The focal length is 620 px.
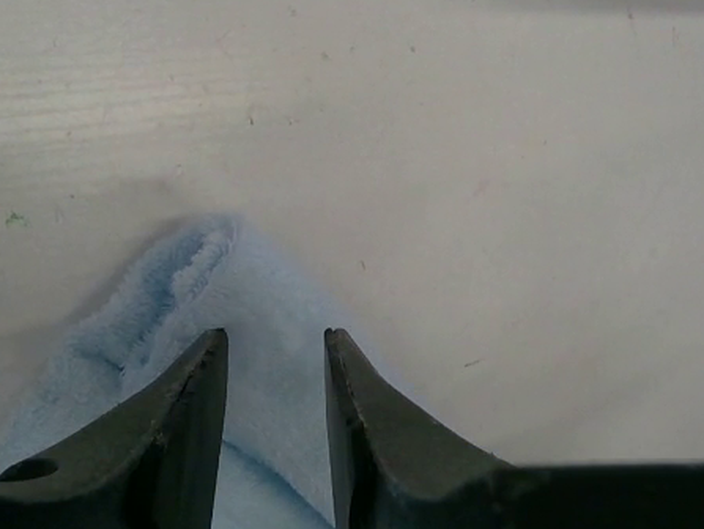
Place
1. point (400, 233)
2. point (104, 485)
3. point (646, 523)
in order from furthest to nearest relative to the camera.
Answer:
point (400, 233) > point (104, 485) > point (646, 523)

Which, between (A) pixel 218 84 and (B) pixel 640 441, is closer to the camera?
(A) pixel 218 84

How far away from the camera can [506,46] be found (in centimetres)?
28.5

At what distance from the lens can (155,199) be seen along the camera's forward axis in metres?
0.203

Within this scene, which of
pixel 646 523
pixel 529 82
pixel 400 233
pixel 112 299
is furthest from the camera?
pixel 529 82

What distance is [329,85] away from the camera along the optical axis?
9.27 inches

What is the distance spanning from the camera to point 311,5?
22.6 centimetres

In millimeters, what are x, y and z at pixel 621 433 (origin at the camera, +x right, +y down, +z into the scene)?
(158, 99, 375)

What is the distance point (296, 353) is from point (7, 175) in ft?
0.361

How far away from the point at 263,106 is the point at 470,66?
0.105m

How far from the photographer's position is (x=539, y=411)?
33.0 centimetres

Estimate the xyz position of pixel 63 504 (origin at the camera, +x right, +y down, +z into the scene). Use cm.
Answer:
(-2.2, 1.8, 4.6)

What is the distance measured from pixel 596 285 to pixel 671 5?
0.167 meters

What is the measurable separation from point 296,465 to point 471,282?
12.0cm

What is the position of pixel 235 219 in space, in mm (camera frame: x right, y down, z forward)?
(-42, -16, 219)

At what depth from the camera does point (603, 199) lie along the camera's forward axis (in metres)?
0.339

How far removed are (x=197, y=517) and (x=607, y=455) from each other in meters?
0.325

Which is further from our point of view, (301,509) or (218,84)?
(301,509)

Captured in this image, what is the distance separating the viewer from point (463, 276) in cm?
28.8

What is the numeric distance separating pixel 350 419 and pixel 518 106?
238 millimetres

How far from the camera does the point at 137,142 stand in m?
0.197

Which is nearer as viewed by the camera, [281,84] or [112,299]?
[112,299]

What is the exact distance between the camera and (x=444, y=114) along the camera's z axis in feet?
0.884
